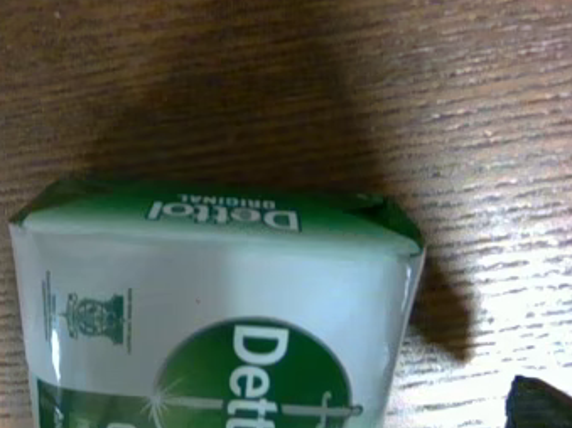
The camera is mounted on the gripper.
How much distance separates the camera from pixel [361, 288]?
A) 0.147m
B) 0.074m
B) 0.074m

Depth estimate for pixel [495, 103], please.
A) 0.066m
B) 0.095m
B) 0.095m

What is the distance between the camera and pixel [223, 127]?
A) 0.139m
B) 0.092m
B) 0.092m

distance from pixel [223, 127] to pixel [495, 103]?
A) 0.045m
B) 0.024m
A) 0.045m

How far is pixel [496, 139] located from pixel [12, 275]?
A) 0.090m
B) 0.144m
A) 0.090m

